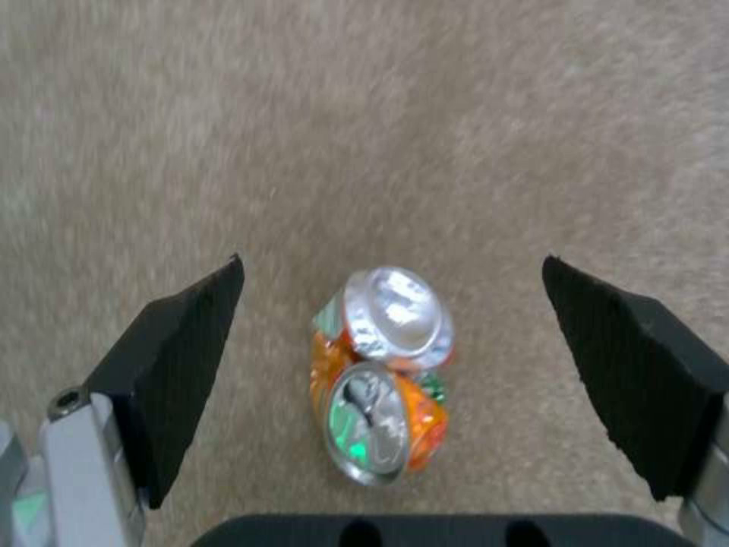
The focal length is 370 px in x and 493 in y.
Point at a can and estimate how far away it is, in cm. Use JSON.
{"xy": [383, 428], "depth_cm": 17.7}
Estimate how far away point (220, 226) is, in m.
0.256
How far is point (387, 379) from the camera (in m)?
0.180
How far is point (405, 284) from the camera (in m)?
0.195
